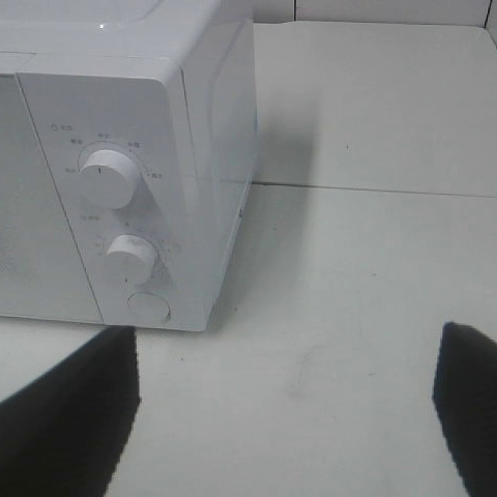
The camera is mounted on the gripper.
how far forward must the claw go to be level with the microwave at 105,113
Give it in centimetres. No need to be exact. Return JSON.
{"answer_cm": 23}
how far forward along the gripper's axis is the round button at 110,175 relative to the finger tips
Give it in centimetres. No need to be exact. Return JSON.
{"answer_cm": 23}
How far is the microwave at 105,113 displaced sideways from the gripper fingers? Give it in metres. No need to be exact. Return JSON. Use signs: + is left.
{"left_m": 0.11}
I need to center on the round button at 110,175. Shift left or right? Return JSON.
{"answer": "left"}
